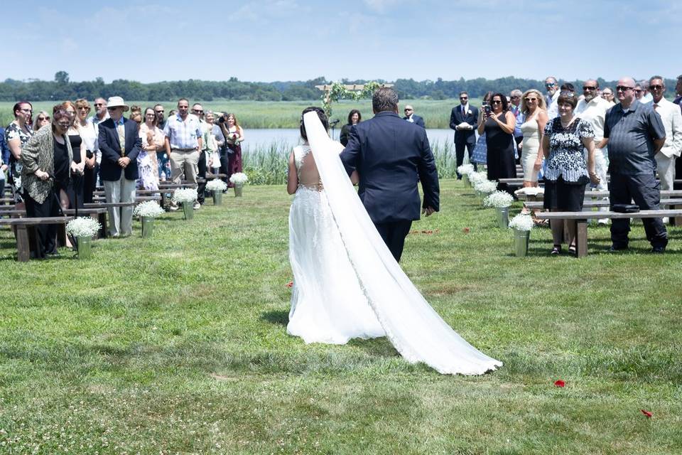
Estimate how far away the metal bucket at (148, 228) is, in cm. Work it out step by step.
Edges: (147, 216), (147, 237)
Real size: about 33.3 cm
Apparent size = 237 - 216 = 21 px
Focal length: about 1020 px
Depth = focal length * real size / apparent size = 1020 * 33.3 / 21 = 1617.4 cm
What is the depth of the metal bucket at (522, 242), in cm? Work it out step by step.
Edges: (522, 230), (519, 256)
Real size: about 34.5 cm
Apparent size = sqrt((522 - 519)^2 + (256 - 230)^2) = 26 px
Depth = focal length * real size / apparent size = 1020 * 34.5 / 26 = 1353.5 cm
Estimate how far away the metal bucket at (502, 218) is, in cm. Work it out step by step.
Edges: (502, 207), (503, 228)
Real size: about 32.6 cm
Apparent size = sqrt((503 - 502)^2 + (228 - 207)^2) = 21 px
Depth = focal length * real size / apparent size = 1020 * 32.6 / 21 = 1583.4 cm
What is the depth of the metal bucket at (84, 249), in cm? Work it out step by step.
Edges: (84, 237), (84, 258)
Real size: about 29.5 cm
Apparent size = 258 - 237 = 21 px
Depth = focal length * real size / apparent size = 1020 * 29.5 / 21 = 1432.9 cm
